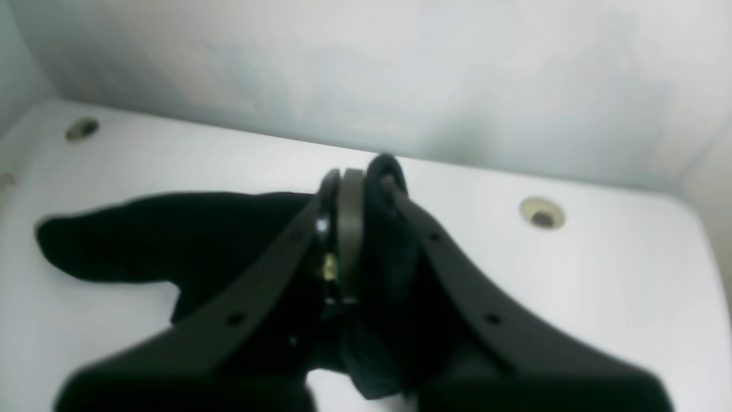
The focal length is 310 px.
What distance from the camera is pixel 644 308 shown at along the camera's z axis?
0.39 meters

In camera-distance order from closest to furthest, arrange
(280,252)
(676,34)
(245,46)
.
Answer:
(280,252) → (676,34) → (245,46)

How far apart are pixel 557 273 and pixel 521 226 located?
8.3 cm

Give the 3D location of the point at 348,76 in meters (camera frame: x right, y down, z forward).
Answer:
(-0.029, -0.211, 0.509)

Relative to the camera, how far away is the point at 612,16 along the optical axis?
359 mm

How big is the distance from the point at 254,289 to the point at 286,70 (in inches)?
21.23

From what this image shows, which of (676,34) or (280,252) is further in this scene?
(676,34)

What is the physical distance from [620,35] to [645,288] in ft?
1.05

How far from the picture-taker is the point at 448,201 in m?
0.51

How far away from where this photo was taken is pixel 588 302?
0.40 meters

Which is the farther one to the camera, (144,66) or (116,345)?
(144,66)

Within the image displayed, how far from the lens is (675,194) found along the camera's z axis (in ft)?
1.61

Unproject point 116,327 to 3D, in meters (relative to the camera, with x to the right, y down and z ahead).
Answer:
(-0.326, 0.157, 0.405)

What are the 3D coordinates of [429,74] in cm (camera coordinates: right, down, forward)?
(9.5, -19.8, 47.1)

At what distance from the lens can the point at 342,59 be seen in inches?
19.31

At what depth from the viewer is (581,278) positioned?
1.374 feet

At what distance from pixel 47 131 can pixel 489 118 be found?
0.89m

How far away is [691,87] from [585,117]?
11.4 centimetres

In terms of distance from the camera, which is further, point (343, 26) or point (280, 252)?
point (343, 26)

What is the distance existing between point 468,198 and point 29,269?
684 mm

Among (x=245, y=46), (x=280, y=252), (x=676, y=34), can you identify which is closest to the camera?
(x=280, y=252)

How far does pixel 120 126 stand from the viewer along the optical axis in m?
0.66

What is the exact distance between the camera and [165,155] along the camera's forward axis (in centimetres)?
60.0
